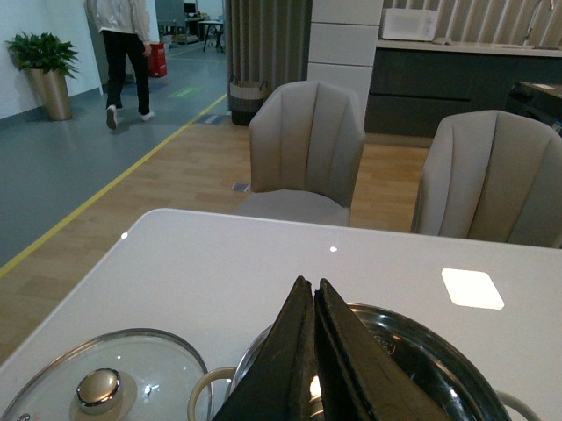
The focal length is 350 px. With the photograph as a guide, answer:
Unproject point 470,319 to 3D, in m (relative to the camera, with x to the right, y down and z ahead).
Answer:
(0.312, 0.171, 0.571)

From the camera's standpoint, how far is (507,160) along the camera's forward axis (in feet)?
3.588

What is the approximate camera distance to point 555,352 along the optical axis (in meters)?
0.520

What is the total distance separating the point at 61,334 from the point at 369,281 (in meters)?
0.510

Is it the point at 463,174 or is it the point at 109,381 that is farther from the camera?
the point at 463,174

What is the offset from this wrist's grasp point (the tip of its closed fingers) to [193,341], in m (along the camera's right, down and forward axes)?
(-0.137, 0.165, 0.413)

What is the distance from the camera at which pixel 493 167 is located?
3.649 ft

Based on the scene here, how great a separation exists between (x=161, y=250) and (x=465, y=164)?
94.4 cm

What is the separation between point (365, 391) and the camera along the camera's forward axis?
0.061 m

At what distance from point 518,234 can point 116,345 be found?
3.978ft

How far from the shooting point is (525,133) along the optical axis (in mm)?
1072

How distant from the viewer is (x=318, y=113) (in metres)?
1.443

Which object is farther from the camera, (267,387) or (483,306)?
(483,306)

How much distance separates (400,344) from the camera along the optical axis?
37.0 centimetres

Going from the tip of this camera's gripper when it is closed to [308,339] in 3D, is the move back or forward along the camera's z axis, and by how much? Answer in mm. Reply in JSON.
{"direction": "back", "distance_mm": 26}

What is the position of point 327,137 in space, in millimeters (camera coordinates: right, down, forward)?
(192, -322, 1440)

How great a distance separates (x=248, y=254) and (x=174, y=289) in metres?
0.160

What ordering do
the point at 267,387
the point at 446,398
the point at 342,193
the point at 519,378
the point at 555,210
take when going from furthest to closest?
the point at 342,193
the point at 555,210
the point at 519,378
the point at 446,398
the point at 267,387

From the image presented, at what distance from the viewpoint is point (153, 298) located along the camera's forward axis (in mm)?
589

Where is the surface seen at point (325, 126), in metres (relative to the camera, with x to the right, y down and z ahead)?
(0.184, -0.364, 1.435)

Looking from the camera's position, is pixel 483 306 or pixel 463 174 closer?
pixel 483 306

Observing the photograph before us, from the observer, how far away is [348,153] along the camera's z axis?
1368 mm

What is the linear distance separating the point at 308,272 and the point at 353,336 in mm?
593

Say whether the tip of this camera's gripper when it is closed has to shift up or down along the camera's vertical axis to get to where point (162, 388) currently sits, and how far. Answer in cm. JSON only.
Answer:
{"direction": "down", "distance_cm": 20.1}

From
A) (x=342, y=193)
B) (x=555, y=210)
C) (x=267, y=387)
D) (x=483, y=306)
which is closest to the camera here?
(x=267, y=387)

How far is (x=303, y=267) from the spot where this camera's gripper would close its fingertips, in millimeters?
578
